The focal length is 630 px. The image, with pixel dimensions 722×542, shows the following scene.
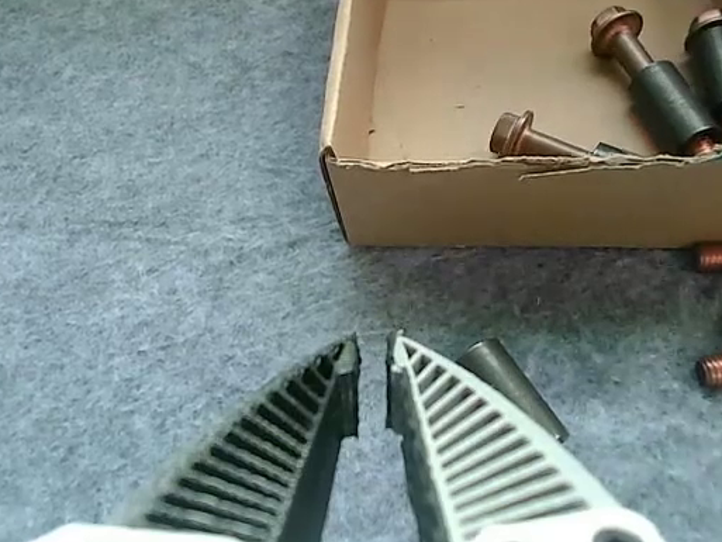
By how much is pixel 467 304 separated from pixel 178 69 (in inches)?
6.68

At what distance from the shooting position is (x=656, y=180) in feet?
0.556

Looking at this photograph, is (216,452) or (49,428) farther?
(49,428)

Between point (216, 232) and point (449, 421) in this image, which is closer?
point (449, 421)

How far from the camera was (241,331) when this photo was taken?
21.3cm

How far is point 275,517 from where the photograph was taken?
87 mm

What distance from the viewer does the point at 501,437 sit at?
0.098 metres

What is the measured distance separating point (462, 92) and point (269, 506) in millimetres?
197

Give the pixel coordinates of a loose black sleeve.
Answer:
[508, 387]

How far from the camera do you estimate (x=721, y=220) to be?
186mm

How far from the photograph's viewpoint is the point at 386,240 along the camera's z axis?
21.5 centimetres

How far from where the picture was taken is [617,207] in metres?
0.184

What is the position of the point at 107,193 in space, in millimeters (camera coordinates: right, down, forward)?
(-98, -30, 252)

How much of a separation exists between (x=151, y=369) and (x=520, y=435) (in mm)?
146

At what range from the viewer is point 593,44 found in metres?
0.241

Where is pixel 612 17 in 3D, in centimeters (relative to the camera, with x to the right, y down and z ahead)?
(9.5, -9.5, 23.3)

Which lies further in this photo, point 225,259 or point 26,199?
point 26,199

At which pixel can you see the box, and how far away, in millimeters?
[538, 207], 187 millimeters

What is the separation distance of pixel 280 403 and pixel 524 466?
4.1cm
